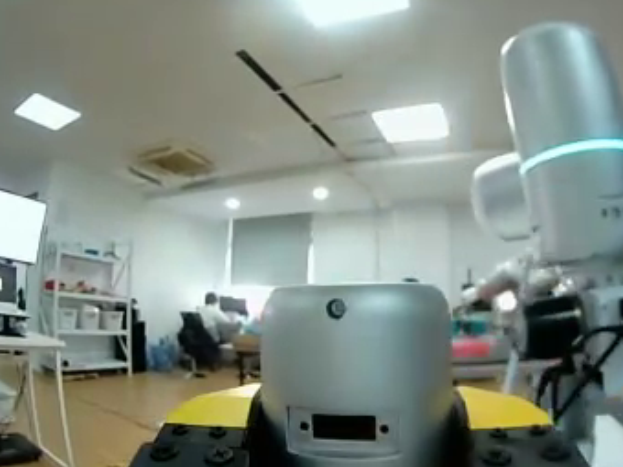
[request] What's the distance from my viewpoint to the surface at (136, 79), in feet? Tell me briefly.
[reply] Estimated at 8.9 ft.
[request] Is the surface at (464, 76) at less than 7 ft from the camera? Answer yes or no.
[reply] no
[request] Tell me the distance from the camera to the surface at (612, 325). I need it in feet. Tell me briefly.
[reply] About 0.6 ft.
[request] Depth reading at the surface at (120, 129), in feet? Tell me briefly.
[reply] 11.5 ft or so.
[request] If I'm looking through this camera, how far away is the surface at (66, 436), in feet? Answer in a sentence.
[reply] I'd estimate 4.8 ft.
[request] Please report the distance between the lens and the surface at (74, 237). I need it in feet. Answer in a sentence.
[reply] That's 14.1 ft.
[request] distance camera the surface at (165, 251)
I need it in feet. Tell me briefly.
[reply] Depth: 17.7 ft.
